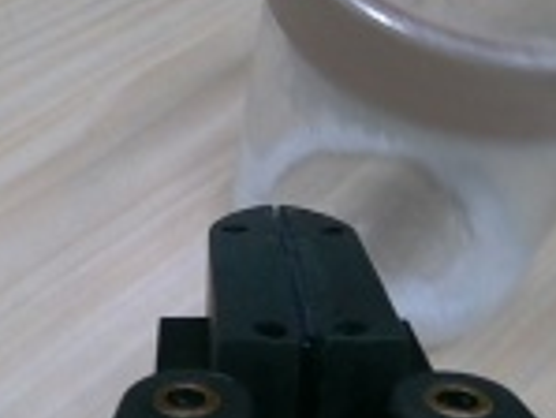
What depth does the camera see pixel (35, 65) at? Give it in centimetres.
About 25.4cm

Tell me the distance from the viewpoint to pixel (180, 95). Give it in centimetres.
About 25.5cm

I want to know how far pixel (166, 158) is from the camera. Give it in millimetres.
About 236mm

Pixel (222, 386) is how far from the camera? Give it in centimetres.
About 7.7cm

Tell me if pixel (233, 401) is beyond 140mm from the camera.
No

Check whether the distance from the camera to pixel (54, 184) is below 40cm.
Yes

